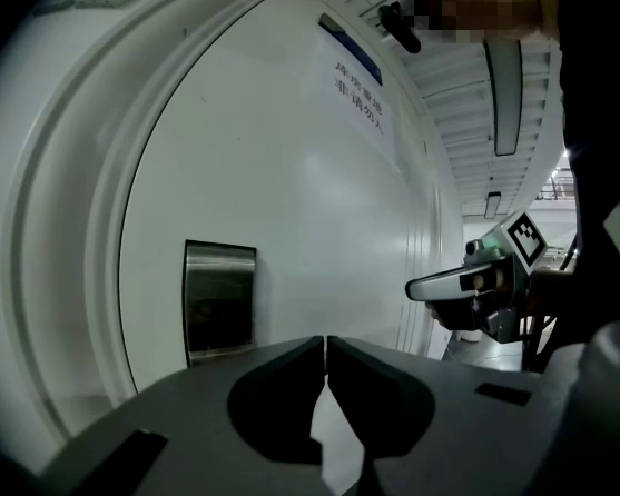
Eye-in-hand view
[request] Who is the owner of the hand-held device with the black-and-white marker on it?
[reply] The photo doesn't show who owns it, so I can't tell.
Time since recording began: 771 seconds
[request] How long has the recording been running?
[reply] 771 seconds
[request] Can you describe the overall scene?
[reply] A wide, curved view shows a pale door with a metal fitting set into it and a paper notice with Chinese writing. On the right, someone in dark clothing is by a hand-held device carrying a black-and-white marker, under a ribbed ceiling with long lights. The dark jaws of a gripper are at the bottom.
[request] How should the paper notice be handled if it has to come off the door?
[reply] Peel it away slowly from one corner so the paper doesn't tear.
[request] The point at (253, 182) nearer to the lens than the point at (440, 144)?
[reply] Yes
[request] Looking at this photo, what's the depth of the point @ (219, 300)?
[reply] I'd say 147 millimeters.
